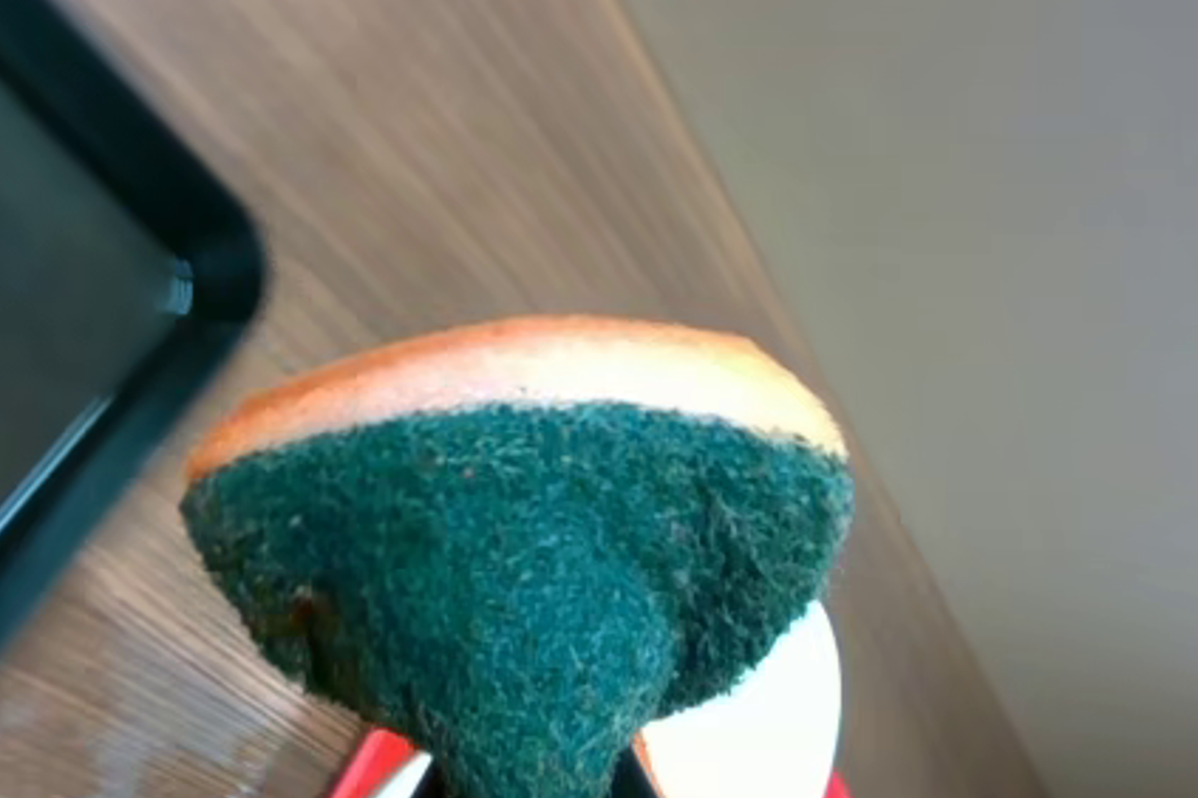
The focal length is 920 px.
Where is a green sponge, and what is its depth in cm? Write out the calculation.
Location: (516, 573)
Edges: (368, 720), (724, 422)
Size in the image = √((724 − 368)² + (720 − 422)²) = 464 px
Actual size ≈ 4.0 cm
Depth = focal length × actual size ÷ size in the image = 920 × 4.0 ÷ 464 = 7.9 cm
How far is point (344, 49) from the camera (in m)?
0.345
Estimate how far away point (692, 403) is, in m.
0.077
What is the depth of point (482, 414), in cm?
7.3
